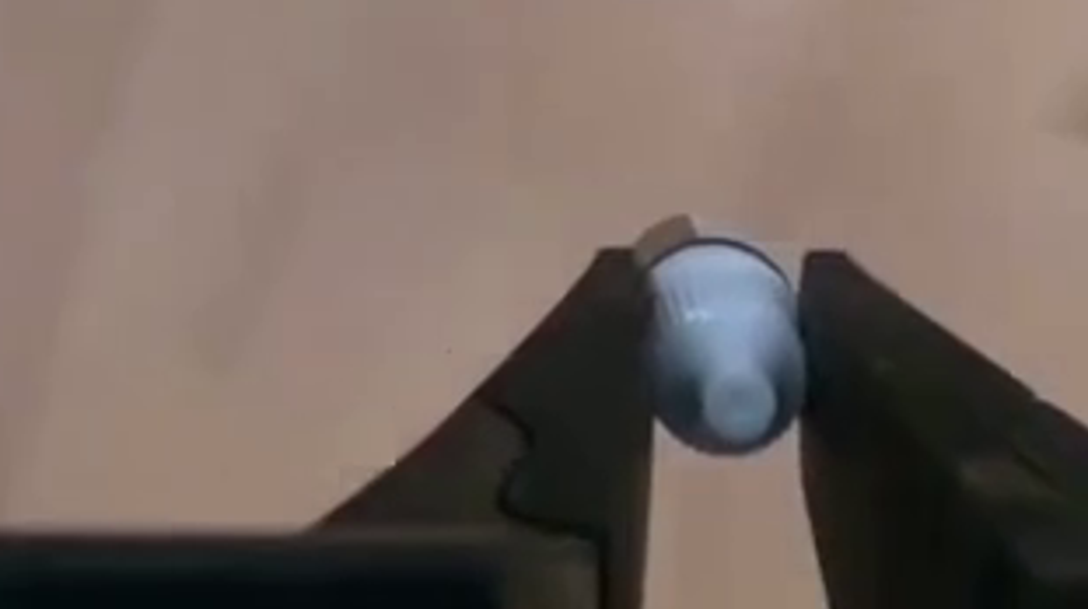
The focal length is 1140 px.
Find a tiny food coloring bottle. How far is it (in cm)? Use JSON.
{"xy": [722, 348], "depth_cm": 9.5}
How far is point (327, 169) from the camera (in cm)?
17.2
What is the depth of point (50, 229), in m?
0.17
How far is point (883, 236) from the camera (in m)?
0.18
